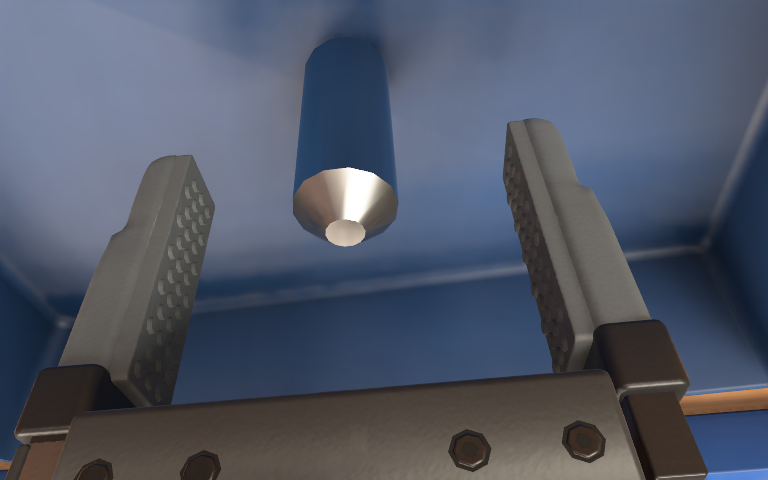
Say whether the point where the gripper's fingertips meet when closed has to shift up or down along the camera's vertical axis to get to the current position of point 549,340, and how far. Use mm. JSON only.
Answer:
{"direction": "down", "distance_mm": 35}

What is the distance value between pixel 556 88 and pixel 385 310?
99mm

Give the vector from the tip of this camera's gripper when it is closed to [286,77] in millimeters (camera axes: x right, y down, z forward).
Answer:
(-19, -26, 20)

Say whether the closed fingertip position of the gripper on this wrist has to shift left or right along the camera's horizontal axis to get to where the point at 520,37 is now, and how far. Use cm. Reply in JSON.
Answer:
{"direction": "right", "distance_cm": 4.2}

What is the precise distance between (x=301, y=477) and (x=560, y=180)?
7.2 centimetres

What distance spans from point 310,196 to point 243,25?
5.6 centimetres

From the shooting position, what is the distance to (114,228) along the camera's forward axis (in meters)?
0.188

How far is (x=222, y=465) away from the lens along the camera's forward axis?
0.066 meters

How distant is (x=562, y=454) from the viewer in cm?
6.3

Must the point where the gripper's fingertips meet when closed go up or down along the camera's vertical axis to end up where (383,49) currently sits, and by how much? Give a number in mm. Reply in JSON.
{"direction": "up", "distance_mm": 32}

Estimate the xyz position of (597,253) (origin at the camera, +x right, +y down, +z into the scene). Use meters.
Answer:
(0.036, 0.002, 0.094)

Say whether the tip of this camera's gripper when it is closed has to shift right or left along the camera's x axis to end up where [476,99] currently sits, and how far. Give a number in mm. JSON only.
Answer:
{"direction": "right", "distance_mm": 33}

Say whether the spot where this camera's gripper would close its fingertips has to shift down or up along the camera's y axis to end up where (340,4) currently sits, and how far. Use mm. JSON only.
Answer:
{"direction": "up", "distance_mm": 39}

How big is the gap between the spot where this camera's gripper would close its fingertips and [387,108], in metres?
0.016

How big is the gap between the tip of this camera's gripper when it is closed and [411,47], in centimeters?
3.8

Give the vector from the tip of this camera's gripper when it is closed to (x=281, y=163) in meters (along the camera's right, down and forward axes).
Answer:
(-0.024, -0.006, 0.042)

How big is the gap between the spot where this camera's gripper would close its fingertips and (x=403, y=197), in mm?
56

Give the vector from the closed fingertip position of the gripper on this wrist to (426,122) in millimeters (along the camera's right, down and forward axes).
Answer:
(19, -17, 33)

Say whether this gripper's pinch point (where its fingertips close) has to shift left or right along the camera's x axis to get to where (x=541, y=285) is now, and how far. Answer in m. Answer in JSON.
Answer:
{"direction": "right", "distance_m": 0.035}

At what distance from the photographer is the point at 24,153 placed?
164 millimetres
